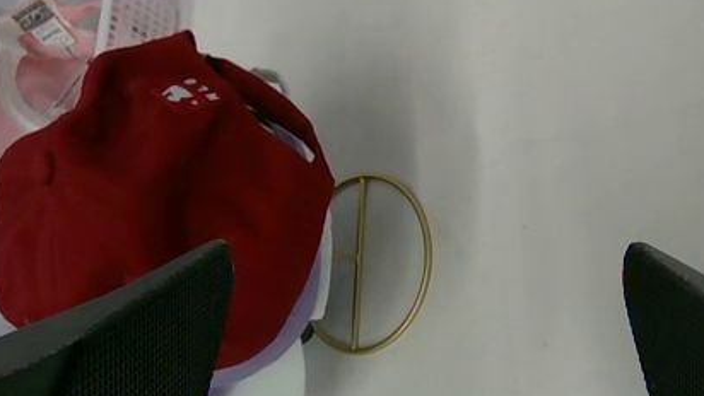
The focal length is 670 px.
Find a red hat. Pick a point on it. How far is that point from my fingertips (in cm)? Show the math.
Where the fingertips would meet: at (429, 249), depth ~ 14.9 cm
Red hat: at (163, 164), depth ~ 30.9 cm
Forward = object depth - fingertip depth = 30.9 - 14.9 = 16.0 cm
Right of the fingertips ~ -12.5 cm
Down from the fingertips ~ -2.1 cm
Straight-line distance = sqrt(forward**2 + right**2 + down**2) = sqrt(16.0**2 + (-12.5)**2 + (-2.1)**2) = 20.4 cm
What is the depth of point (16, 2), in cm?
85.3
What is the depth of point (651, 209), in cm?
40.2
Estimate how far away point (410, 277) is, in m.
0.503
